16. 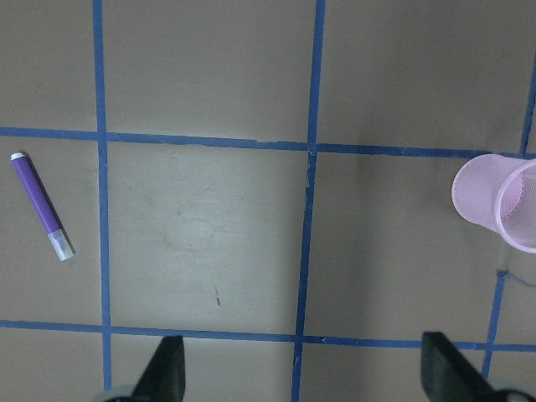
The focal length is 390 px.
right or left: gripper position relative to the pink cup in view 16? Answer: Left.
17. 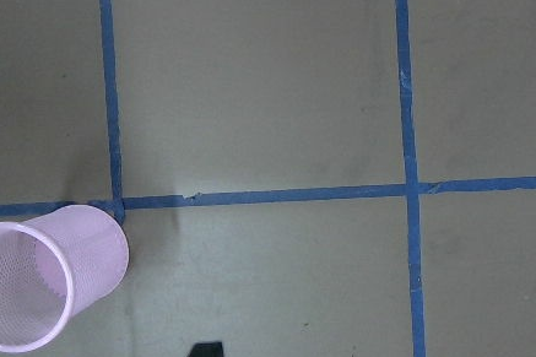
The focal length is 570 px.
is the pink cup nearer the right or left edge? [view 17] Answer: Left.
